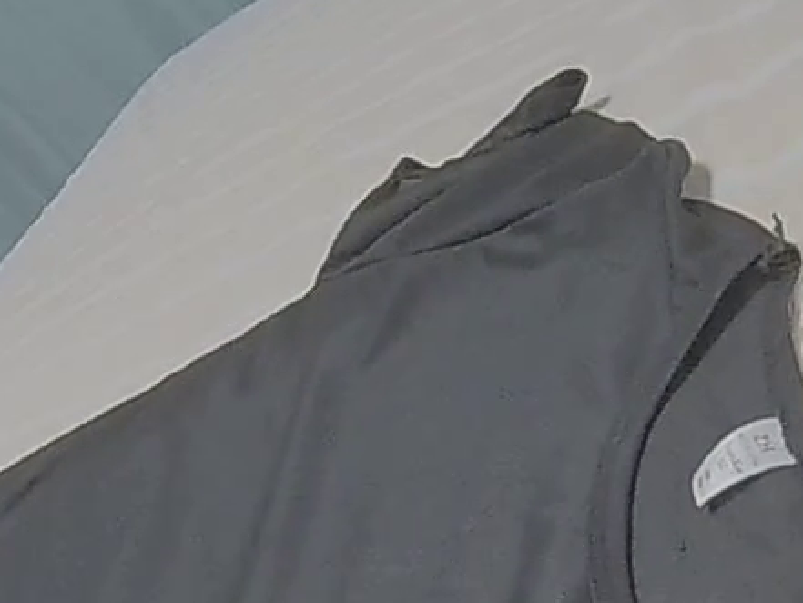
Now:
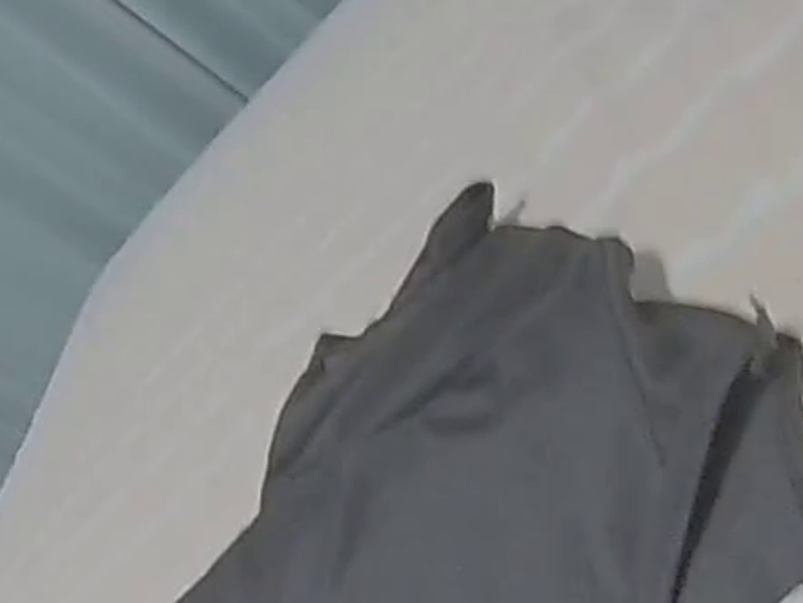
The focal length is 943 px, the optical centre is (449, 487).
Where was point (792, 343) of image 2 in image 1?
[795, 256]
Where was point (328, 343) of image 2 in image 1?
[407, 168]
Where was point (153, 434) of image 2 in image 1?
[204, 214]
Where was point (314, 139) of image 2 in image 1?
out of view
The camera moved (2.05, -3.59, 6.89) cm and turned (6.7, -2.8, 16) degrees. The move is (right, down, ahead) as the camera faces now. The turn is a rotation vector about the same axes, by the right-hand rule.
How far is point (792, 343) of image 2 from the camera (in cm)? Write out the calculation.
In image 1: (795, 256)
Lens distortion: too large to triangulate
Depth by eye ≈ 24.3 cm
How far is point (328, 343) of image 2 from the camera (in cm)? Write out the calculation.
In image 1: (407, 168)
Lens distortion: too large to triangulate
Depth by eye ≈ 43.4 cm
